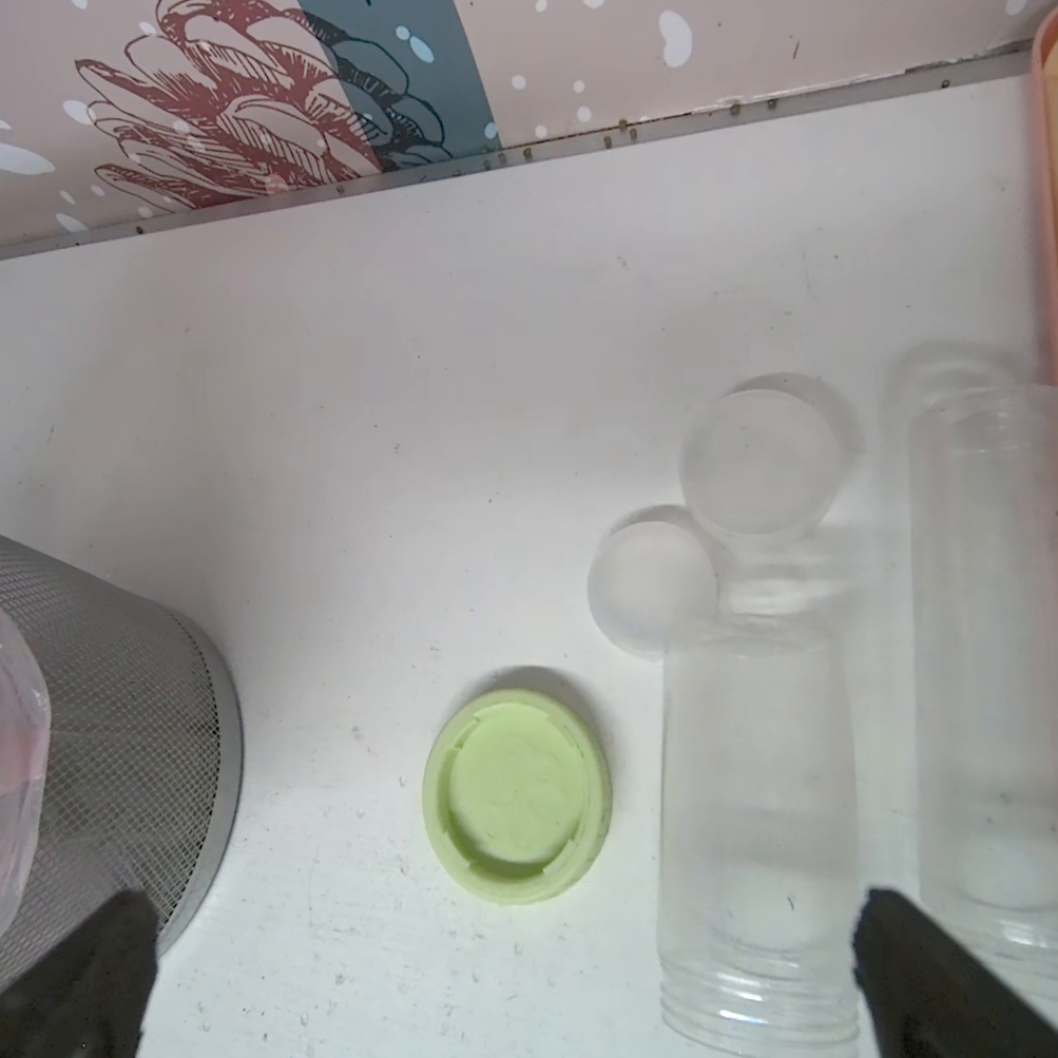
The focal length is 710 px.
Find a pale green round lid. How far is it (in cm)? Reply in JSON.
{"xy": [518, 784], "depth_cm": 30.4}
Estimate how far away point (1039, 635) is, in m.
0.265
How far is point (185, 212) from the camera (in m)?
0.543
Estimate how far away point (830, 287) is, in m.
0.339
